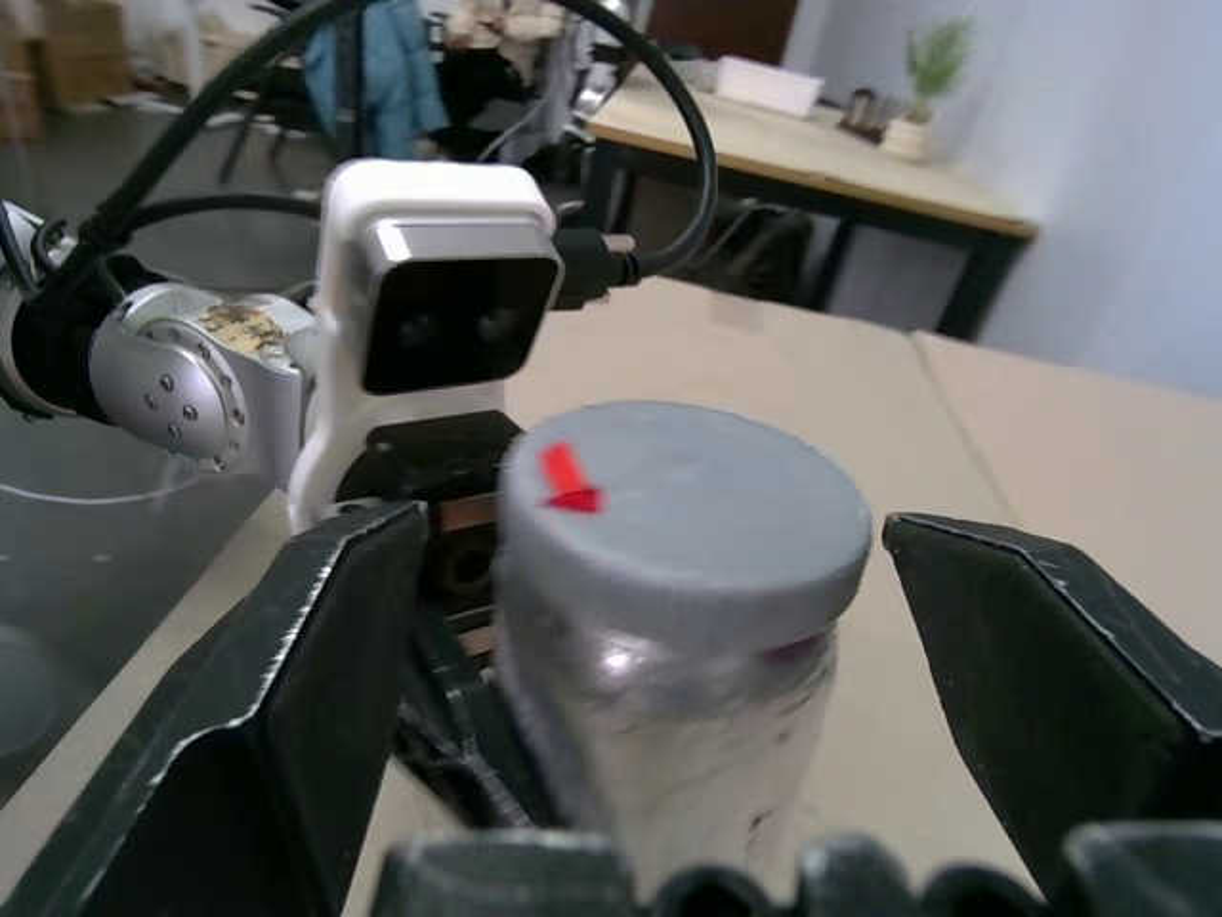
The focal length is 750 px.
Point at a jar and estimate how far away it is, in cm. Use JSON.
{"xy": [669, 612], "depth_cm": 8.1}
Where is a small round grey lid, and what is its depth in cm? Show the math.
Pixel: (728, 535)
Opposite edges: (503, 476), (860, 573)
Size in pixels = √((860 - 503)² + (573 - 476)²) = 370 px
Real size ≈ 4.5 cm
Distance = focal length · real size / size in pixels = 750 · 4.5 / 370 = 9.1 cm
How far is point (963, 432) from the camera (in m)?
0.52
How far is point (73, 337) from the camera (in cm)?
25.2
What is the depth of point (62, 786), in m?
0.20
